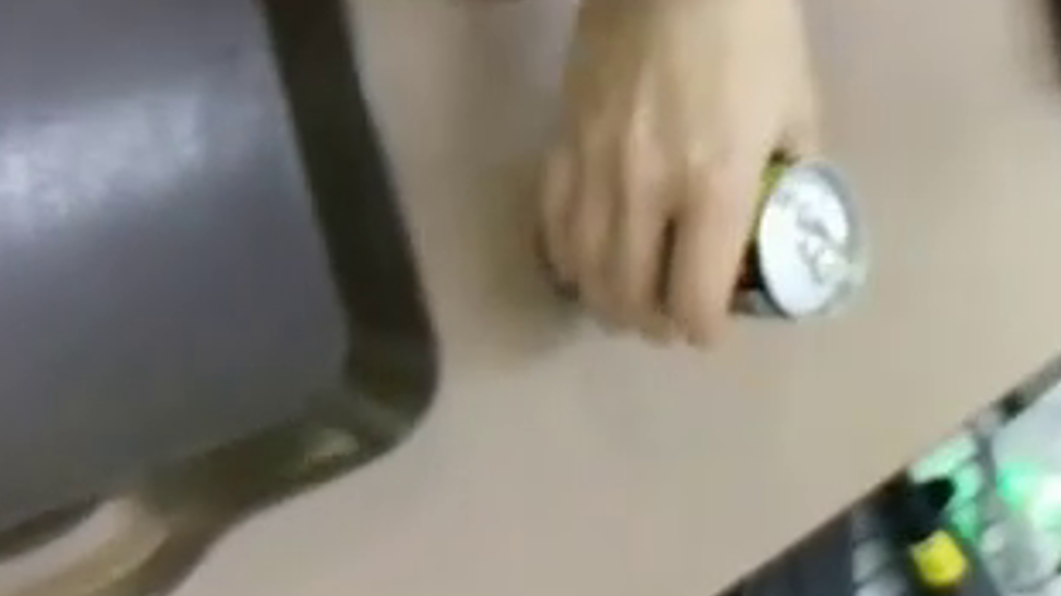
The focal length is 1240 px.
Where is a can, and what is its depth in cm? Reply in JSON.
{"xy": [802, 268], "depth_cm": 39.4}
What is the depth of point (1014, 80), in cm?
71.1
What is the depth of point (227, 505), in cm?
38.0
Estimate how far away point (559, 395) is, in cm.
51.1
